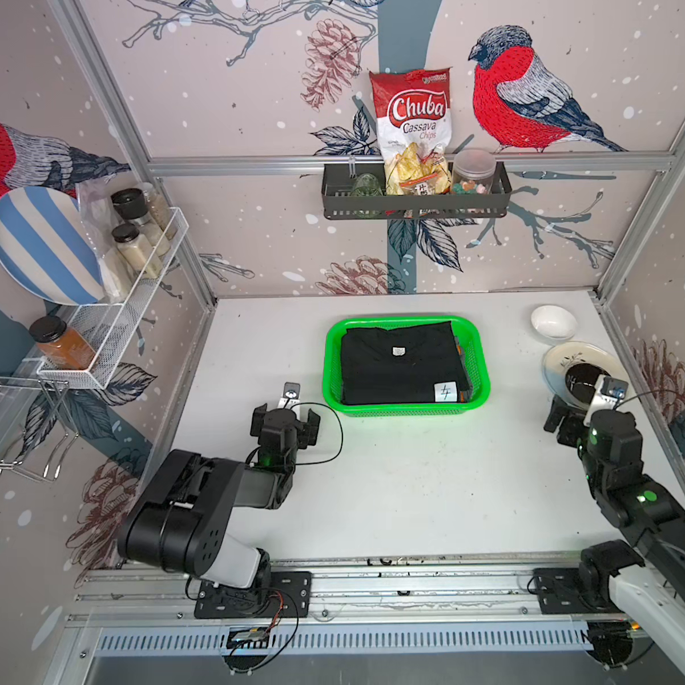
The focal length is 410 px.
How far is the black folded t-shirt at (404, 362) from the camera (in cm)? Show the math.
Edges: (340, 362), (467, 362)
Actual size: about 31.0 cm
Apparent size = 467 - 340 = 127 px
Depth = focal length * actual size / apparent size = 410 * 31.0 / 127 = 100.1 cm
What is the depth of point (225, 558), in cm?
55.5
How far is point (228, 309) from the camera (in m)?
1.231
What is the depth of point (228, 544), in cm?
56.0
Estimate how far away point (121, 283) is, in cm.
71.8
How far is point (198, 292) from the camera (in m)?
1.219
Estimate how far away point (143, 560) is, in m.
0.442
